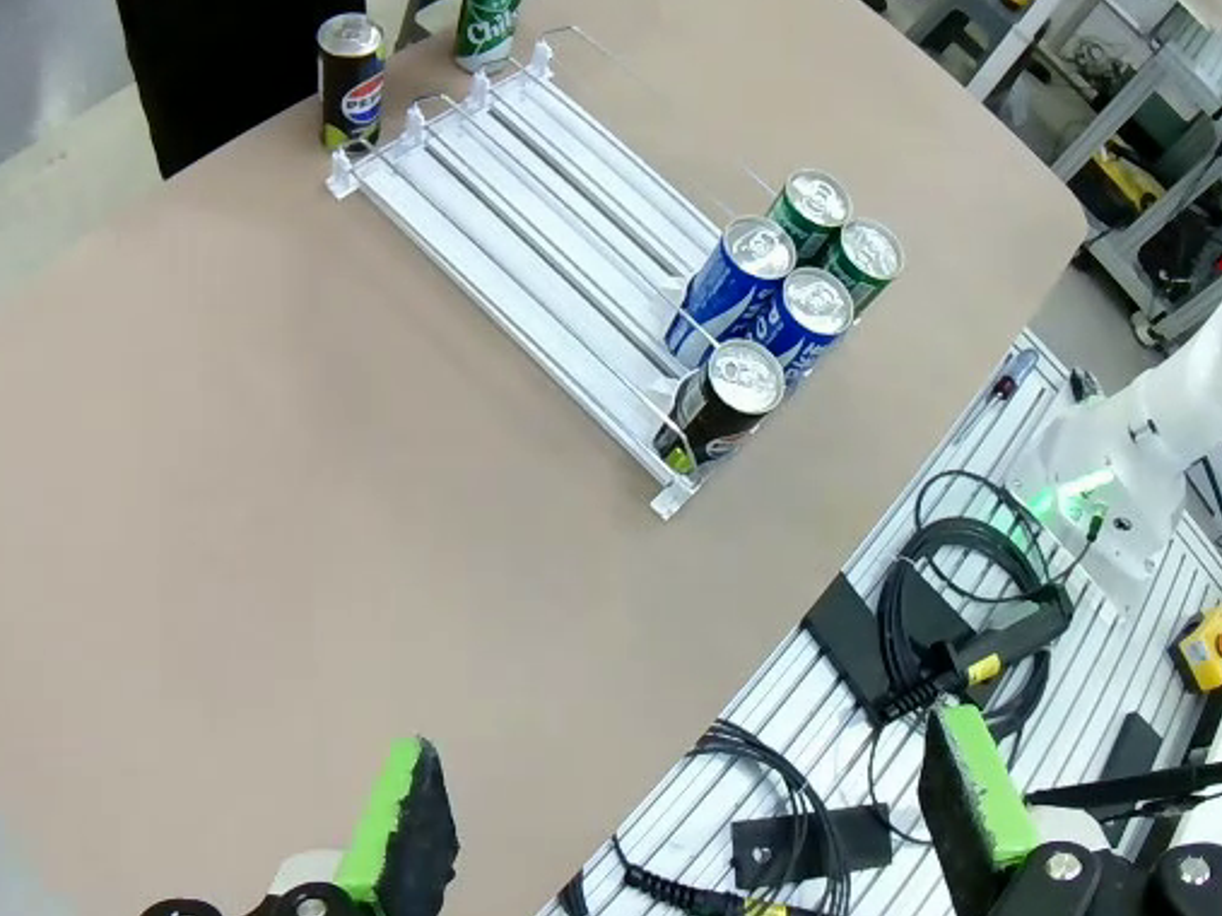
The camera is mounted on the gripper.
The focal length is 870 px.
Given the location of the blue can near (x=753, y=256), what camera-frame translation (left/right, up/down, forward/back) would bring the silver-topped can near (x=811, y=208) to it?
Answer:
left by 4.7 cm, down by 4.4 cm, back by 2.9 cm
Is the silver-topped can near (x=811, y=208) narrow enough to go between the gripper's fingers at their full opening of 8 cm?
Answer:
yes
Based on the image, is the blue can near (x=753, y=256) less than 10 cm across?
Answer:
yes
